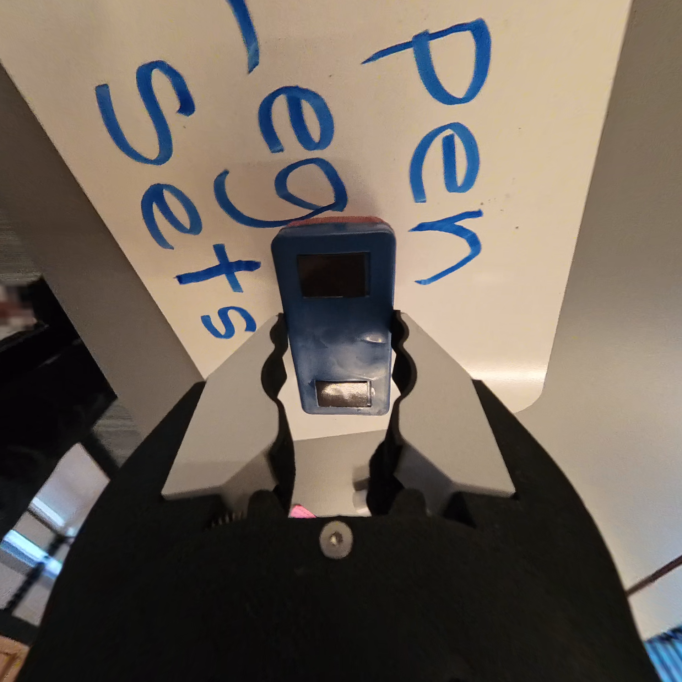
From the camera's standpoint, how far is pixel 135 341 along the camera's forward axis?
7.31 inches

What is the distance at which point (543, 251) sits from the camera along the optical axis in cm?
14.9

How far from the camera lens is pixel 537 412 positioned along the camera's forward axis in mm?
216

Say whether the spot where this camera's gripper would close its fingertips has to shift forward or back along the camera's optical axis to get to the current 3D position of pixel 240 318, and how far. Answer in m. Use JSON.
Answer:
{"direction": "forward", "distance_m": 0.021}

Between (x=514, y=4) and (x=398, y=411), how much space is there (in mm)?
147

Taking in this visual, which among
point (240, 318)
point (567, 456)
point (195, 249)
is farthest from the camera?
point (567, 456)

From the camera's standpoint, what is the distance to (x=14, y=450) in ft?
1.437

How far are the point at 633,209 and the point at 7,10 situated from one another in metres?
0.269

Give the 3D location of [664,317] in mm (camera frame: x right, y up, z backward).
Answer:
(191, 14, -169)

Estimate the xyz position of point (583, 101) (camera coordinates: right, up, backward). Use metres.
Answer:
(0.097, 0.096, -0.115)

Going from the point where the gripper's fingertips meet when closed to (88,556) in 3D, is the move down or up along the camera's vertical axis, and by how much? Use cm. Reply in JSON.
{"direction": "down", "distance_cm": 5.2}

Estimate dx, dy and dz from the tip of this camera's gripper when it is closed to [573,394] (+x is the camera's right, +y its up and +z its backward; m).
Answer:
(0.168, -0.051, -0.052)

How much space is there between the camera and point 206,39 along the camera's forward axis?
107 mm

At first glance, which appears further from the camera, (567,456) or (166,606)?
(567,456)

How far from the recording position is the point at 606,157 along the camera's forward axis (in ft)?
0.412

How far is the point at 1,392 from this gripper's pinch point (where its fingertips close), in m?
0.648

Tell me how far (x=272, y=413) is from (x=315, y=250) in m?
0.074

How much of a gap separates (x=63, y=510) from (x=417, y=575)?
2465mm

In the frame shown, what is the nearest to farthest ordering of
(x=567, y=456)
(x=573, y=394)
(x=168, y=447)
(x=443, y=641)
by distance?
(x=443, y=641)
(x=168, y=447)
(x=573, y=394)
(x=567, y=456)

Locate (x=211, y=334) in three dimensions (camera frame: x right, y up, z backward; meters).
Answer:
(-0.082, 0.004, -0.181)

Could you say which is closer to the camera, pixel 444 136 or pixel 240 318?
pixel 444 136

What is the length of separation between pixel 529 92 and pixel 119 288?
22.0 centimetres

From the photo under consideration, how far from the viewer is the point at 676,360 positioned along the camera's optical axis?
0.186 meters

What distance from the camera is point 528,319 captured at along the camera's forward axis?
171 mm

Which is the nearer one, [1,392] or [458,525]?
[458,525]

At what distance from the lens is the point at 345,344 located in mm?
146

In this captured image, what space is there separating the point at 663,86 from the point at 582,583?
0.580 ft
